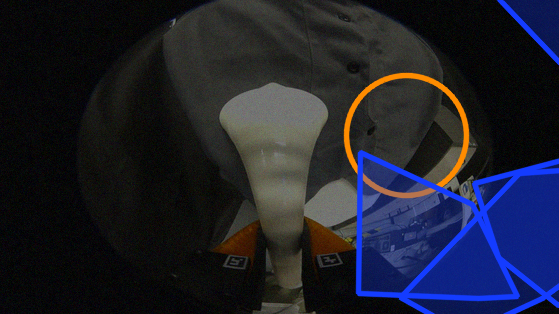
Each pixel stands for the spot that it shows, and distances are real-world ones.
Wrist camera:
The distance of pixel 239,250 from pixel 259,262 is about 2.1 cm.
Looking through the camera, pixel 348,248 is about 7.2 cm away.
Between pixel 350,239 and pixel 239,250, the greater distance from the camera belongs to pixel 350,239.
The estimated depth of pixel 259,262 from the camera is 6.4 cm.
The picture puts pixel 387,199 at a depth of 43.0 cm.
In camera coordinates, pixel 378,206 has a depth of 48.5 cm.
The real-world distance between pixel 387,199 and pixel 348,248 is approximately 53.2 cm.
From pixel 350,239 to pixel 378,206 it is 77.2 cm.
